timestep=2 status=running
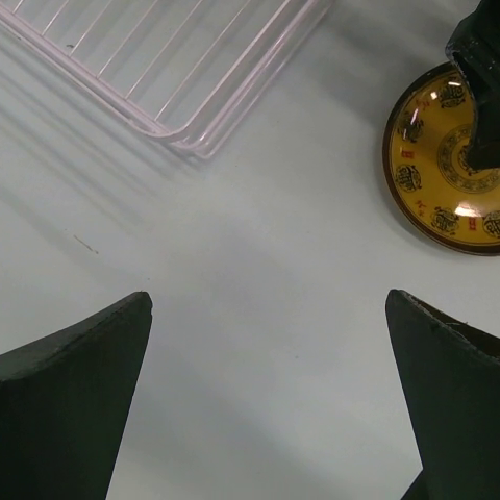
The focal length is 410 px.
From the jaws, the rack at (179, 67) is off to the left as seen in the photo.
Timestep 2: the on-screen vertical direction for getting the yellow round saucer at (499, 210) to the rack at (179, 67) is up
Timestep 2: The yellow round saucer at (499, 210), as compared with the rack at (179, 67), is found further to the right in the image.
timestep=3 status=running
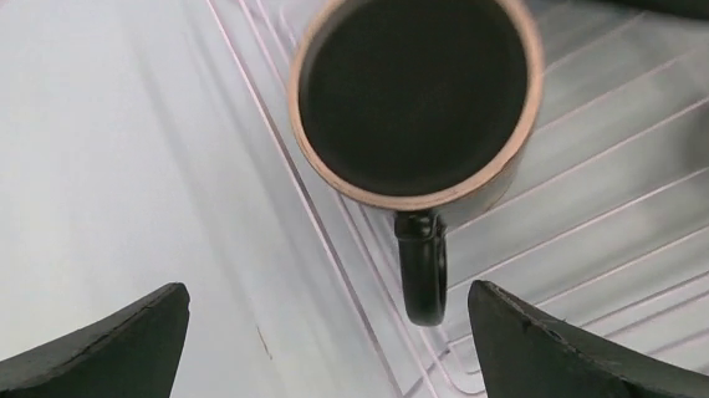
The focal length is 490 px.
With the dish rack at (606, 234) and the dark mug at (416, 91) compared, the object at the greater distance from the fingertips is the dish rack.
